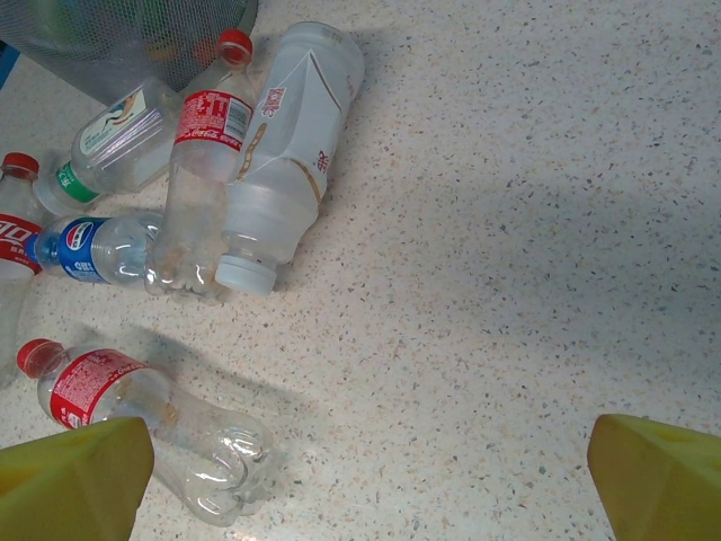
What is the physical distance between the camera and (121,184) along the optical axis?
0.411 meters

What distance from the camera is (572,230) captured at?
268 millimetres

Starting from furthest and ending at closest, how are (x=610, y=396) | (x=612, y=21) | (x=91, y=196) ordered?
(x=91, y=196) > (x=612, y=21) > (x=610, y=396)

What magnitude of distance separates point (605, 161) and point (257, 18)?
365mm

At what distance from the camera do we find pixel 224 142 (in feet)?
1.104

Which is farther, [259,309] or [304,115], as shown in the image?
[259,309]

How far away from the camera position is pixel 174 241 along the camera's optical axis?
1.045 ft

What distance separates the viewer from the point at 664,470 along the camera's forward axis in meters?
0.072

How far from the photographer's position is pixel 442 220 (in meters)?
0.302

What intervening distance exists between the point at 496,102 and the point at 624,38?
0.090 meters

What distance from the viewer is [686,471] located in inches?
2.65

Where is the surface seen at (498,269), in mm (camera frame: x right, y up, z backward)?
(86, 3, -277)

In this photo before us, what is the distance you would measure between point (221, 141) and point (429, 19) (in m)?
0.198

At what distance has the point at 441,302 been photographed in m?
0.284

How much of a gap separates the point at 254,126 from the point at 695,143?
278 millimetres

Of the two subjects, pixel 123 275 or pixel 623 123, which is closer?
pixel 623 123

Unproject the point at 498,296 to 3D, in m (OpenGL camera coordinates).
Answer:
(0.084, -0.014, -0.272)
